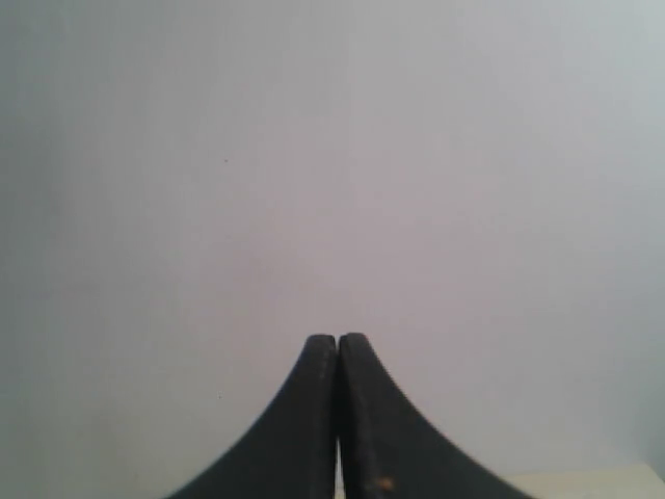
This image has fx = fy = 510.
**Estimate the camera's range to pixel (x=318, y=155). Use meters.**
0.693m or so.

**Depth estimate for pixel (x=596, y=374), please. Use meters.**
Its depth is about 0.750m.

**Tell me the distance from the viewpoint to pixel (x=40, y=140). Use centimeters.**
About 70.5cm.

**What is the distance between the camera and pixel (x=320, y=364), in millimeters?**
I'd say 99mm.

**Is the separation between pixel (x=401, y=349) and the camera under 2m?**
Yes

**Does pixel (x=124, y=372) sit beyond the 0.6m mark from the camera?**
Yes

